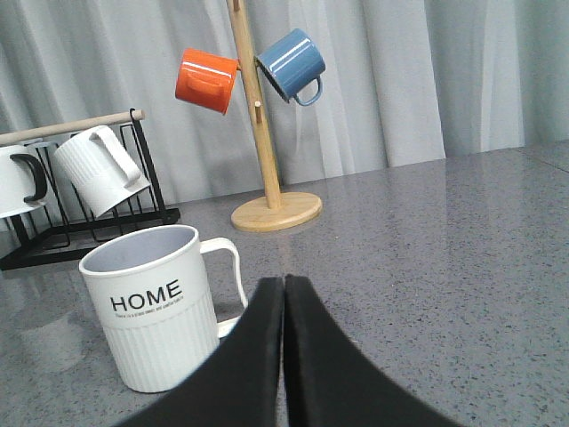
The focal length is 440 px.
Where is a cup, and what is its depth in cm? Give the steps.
Pixel: (293, 62)
Endpoints: (274, 86), (320, 54)
Apparent size = sqrt((320 - 274)**2 + (86 - 54)**2) = 56 px
True size ~ 7.2 cm
Distance = focal length * true size / apparent size = 440 * 7.2 / 56 = 56.6 cm
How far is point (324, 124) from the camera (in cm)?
74.4
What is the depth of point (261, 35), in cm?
73.0
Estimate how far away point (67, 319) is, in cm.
44.2
